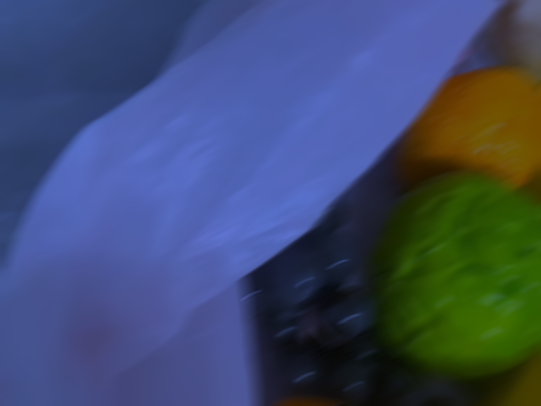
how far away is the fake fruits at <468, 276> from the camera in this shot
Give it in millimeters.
206
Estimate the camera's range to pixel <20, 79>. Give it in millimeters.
261
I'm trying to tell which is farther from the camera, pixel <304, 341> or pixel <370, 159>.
pixel <304, 341>
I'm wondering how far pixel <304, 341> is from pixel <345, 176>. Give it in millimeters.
84
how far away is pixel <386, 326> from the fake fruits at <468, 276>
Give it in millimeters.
33
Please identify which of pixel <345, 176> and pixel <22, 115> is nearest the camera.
pixel <345, 176>
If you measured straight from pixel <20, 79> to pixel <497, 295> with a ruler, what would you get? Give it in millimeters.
220
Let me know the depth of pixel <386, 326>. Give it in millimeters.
220
